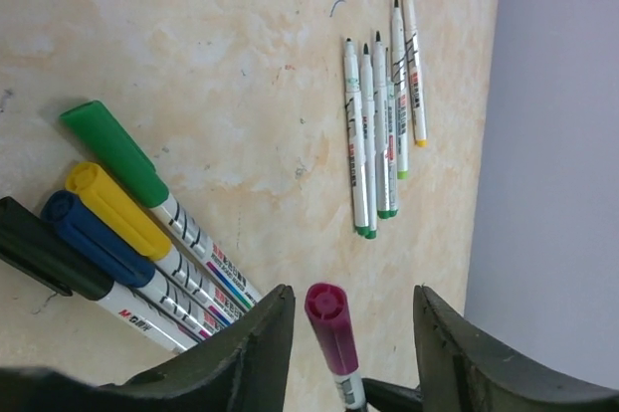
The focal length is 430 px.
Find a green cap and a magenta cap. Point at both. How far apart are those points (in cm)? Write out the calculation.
Green cap: pixel (89, 119), depth ≈ 13.0 cm
Magenta cap: pixel (325, 301), depth ≈ 12.0 cm
Difference across the image ≈ 9.0 cm
Depth difference = 13.0 - 12.0 = 1.0 cm
Total distance = √(difference across the image² + depth difference²) = √(9.0² + 1.0²) = 9.1 cm
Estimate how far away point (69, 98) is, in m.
0.133
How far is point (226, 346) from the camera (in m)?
0.090
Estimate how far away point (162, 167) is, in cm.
16.6
